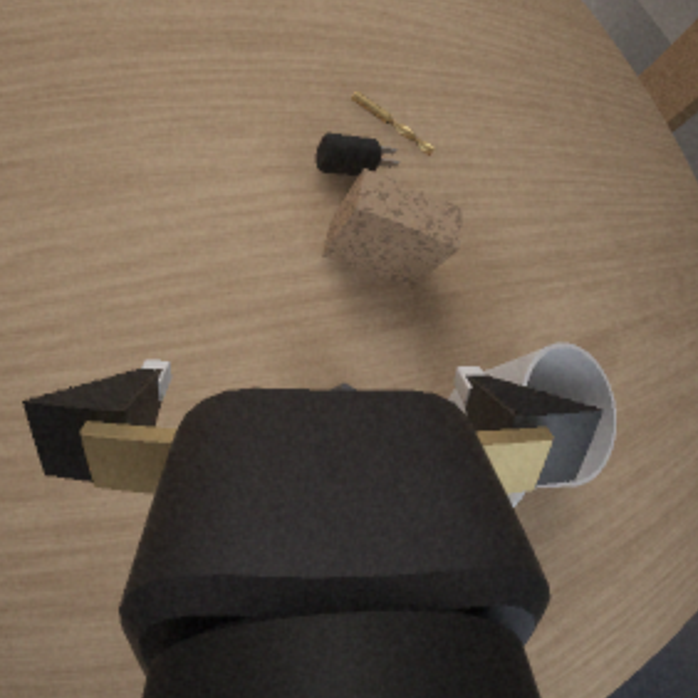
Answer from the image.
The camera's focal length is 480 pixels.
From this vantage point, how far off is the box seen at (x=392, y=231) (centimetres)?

I'd estimate 30.0 cm.

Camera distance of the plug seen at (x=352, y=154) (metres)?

Approximately 0.345 m.

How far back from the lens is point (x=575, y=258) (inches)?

It's roughly 17.8 in from the lens.

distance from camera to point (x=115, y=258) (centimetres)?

I'd say 29.2 cm.

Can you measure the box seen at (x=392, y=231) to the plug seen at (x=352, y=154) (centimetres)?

They're about 8.8 cm apart.

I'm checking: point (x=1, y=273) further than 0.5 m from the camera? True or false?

false

